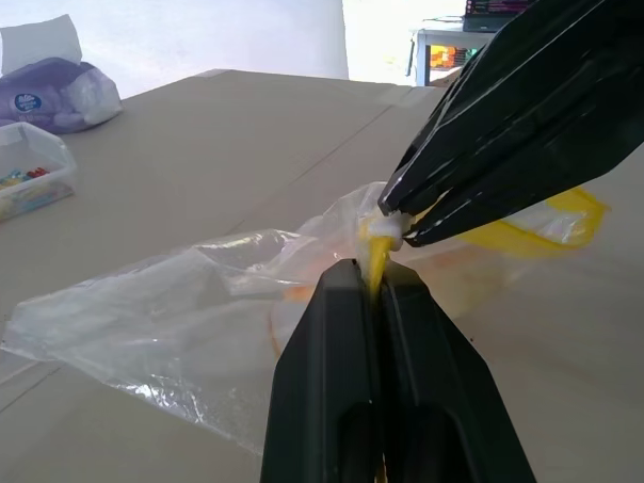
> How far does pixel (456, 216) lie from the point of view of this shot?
About 8.6 centimetres from the camera.
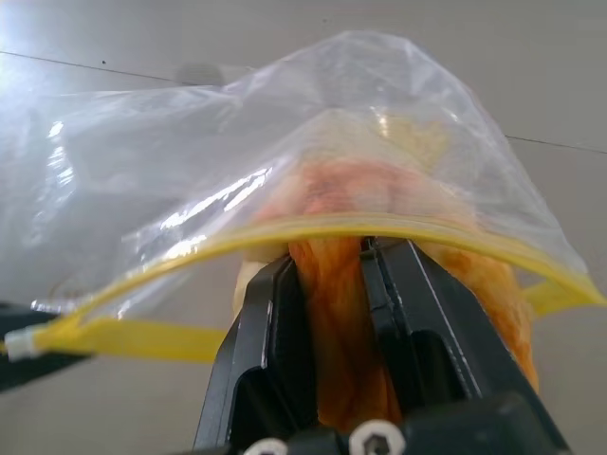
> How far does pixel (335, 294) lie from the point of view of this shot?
About 8.1 centimetres from the camera.
